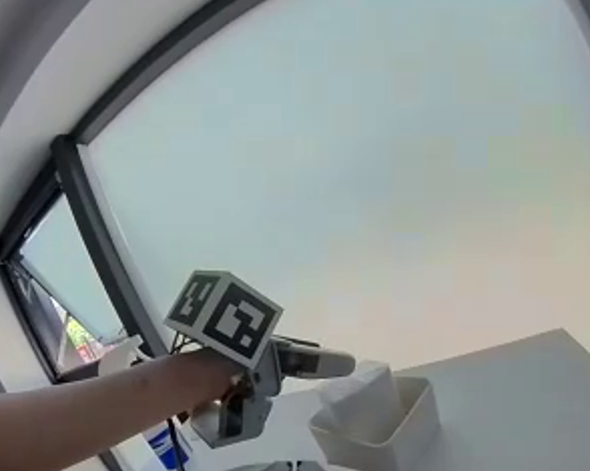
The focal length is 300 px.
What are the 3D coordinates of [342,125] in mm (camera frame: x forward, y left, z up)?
(802, -120, 289)

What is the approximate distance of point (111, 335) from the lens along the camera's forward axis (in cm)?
118.7

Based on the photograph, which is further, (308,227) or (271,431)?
(308,227)

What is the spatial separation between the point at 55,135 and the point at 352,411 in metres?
1.297

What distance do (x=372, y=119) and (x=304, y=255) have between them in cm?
40.3

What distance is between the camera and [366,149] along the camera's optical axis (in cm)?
79.0

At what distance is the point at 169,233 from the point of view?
3.267ft

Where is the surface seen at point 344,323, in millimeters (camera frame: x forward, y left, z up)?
(846, -144, -252)

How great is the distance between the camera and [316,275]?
0.860m

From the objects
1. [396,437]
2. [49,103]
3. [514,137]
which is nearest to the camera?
[396,437]

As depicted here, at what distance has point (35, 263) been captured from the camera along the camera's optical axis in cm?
127.4

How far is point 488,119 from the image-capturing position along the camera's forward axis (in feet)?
2.273

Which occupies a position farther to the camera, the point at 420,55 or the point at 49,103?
the point at 49,103

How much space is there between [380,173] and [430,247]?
229 mm

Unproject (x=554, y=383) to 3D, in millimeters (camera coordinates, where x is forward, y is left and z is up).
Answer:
(278, -331, -163)

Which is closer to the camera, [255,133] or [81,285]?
[255,133]

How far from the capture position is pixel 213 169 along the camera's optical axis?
3.026 ft

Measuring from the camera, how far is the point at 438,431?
290mm

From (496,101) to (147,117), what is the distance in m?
1.011

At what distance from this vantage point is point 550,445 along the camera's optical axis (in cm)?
19.9

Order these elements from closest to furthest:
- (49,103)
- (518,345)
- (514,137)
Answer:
(518,345)
(514,137)
(49,103)

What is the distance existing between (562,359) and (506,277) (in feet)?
1.429

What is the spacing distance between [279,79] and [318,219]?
0.402 m
